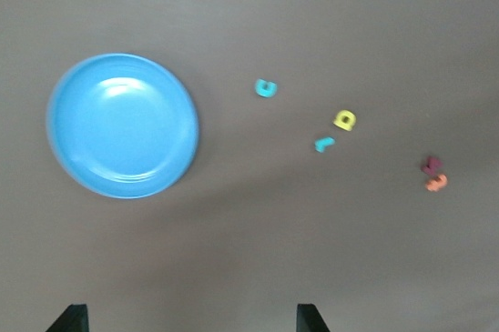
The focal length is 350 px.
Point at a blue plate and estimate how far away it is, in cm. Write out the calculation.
Pixel: (123, 126)
Edges: (45, 126), (198, 126)
Size in the image = 198 - 45 = 153 px
True size ≈ 20.5 cm
Depth = focal length * true size / size in the image = 350 * 20.5 / 153 = 46.9 cm
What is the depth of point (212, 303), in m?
0.592
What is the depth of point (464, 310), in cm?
62.0
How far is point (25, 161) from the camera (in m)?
0.508
